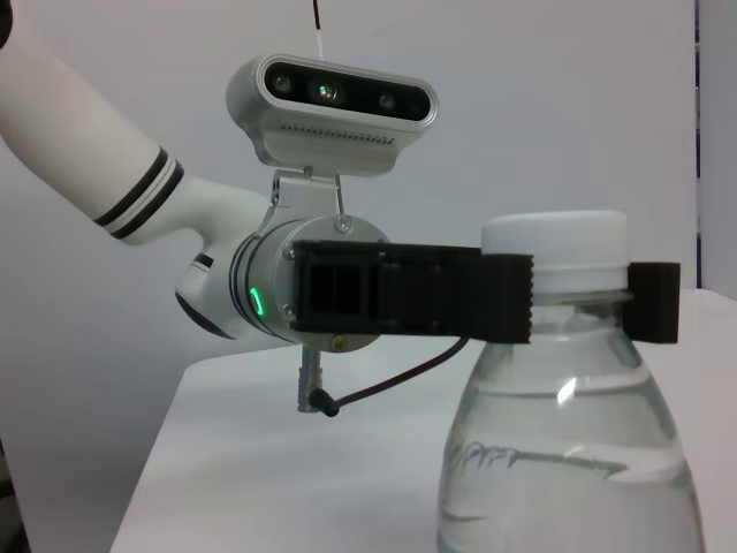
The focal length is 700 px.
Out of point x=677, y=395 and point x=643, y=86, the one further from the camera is point x=643, y=86.
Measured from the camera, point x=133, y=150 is 36.4 cm away.
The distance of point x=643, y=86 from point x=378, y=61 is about 28.5 cm.
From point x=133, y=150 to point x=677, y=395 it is 44.5 cm.
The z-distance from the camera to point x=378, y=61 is 72.5 cm.
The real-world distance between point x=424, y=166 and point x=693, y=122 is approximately 29.8 cm.
